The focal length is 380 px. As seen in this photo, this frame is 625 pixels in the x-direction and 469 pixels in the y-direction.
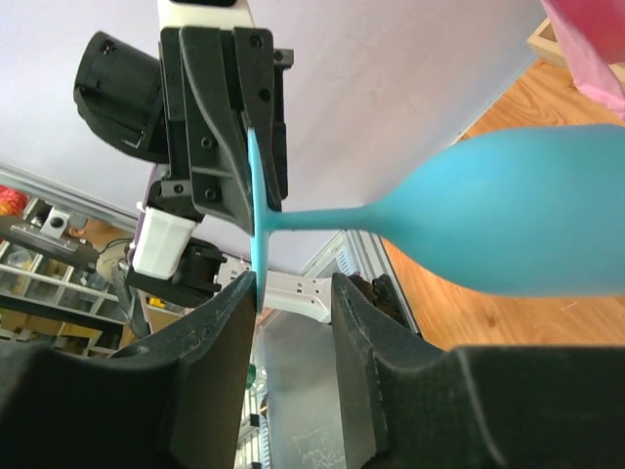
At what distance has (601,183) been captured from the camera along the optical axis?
14.2 centimetres

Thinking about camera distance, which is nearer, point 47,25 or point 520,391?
point 520,391

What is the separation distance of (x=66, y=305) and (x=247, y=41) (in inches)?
179.84

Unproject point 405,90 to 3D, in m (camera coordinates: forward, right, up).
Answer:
(0.739, 0.188, 0.276)

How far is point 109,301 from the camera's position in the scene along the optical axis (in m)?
3.994

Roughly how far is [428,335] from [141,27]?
0.687 meters

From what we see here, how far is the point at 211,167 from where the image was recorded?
0.710ft

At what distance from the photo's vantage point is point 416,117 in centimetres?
78.1

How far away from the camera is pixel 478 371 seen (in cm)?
3.2

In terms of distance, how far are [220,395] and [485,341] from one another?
0.552m

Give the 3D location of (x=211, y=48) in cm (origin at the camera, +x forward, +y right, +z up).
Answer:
(20.1, -5.2, 9.8)

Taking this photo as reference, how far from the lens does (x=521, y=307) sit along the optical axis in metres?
0.526

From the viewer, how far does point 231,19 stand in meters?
0.225

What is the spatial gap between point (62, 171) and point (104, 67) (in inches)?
23.29

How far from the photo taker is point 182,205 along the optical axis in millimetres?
367

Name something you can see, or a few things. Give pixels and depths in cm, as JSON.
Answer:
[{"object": "stem", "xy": [322, 217], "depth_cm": 16.1}]

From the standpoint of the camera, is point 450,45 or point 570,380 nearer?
point 570,380

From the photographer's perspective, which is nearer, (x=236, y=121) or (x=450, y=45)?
(x=236, y=121)
